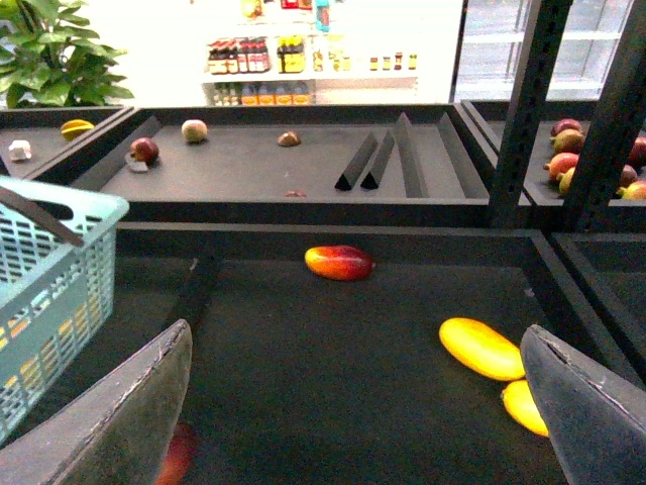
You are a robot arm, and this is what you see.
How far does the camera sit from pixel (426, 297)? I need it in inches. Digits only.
28.7
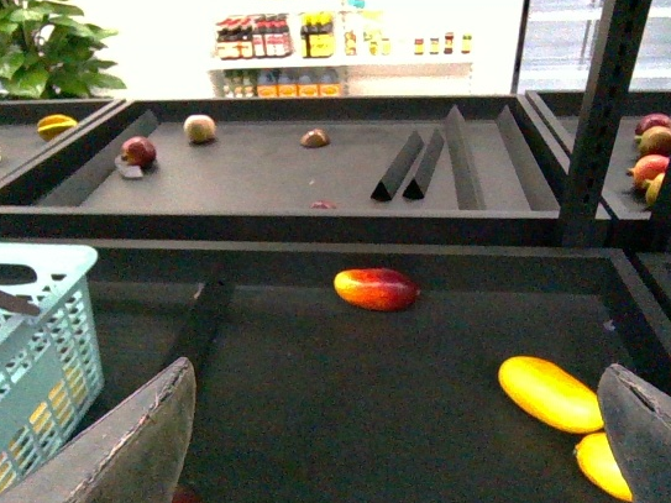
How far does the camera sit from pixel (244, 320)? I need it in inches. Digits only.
30.2
